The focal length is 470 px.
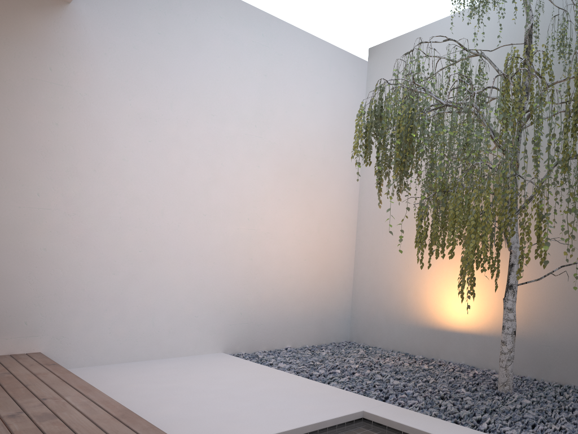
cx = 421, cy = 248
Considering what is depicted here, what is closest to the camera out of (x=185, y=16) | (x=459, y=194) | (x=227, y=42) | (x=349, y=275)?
(x=459, y=194)

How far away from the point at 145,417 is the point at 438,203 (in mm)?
1953

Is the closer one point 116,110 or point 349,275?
point 116,110

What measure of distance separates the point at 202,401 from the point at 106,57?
8.83ft

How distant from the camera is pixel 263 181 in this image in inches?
179

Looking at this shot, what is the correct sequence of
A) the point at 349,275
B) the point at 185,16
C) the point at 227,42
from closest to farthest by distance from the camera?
the point at 185,16 → the point at 227,42 → the point at 349,275

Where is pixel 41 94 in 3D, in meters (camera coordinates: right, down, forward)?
(-2.64, -1.06, 3.26)

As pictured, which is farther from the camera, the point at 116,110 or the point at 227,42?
the point at 227,42

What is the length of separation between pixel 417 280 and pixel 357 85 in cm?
238

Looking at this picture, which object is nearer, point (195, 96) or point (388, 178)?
point (388, 178)

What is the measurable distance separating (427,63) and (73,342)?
3.90 metres

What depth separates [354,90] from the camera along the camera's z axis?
17.6 ft

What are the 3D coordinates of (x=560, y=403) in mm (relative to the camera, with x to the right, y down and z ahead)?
(940, 1029, 3173)

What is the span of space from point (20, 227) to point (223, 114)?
5.70 feet

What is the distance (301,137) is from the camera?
4848 millimetres

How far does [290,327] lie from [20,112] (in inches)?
108

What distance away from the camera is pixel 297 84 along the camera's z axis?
189 inches

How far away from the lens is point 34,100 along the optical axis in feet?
10.6

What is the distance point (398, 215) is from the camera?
501cm

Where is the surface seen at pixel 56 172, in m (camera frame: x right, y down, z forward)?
(-2.58, -0.54, 3.33)

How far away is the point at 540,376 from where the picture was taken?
3826 mm

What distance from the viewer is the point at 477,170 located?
2756 millimetres

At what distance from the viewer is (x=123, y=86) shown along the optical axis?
3.64 meters
